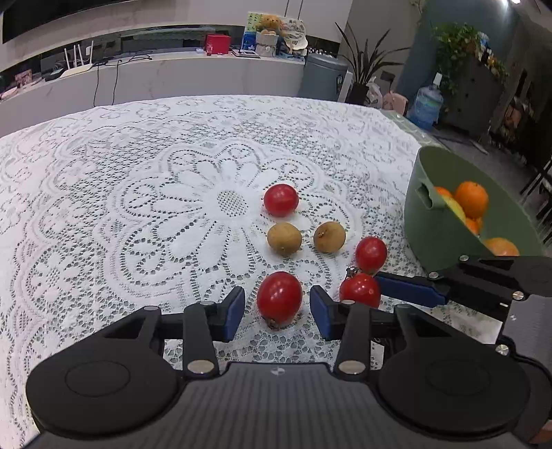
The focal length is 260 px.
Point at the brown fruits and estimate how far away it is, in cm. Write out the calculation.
Pixel: (285, 238)
Edges: (274, 224), (295, 252)
Apparent size = sqrt((295 - 274)**2 + (252 - 224)**2) = 35 px
Physical size ~ 2.8 cm
Depth = focal length * physical size / apparent size = 260 * 2.8 / 35 = 20.8 cm
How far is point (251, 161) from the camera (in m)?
0.298
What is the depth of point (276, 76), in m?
1.382
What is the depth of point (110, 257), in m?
0.175
